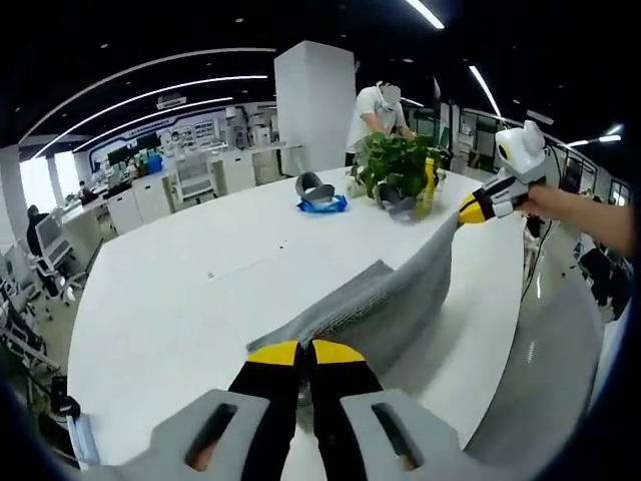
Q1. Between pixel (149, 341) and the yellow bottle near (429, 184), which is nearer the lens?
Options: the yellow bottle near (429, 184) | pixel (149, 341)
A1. pixel (149, 341)

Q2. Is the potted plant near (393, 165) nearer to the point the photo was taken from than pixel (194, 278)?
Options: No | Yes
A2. No

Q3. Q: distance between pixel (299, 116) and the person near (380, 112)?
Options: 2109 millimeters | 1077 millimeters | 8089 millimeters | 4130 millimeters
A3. 2109 millimeters

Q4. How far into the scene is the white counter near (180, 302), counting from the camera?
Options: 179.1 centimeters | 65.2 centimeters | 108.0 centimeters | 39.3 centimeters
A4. 39.3 centimeters

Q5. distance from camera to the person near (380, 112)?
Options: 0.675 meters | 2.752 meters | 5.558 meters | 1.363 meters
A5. 1.363 meters

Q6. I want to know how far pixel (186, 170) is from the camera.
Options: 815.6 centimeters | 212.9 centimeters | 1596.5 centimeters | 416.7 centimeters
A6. 212.9 centimeters

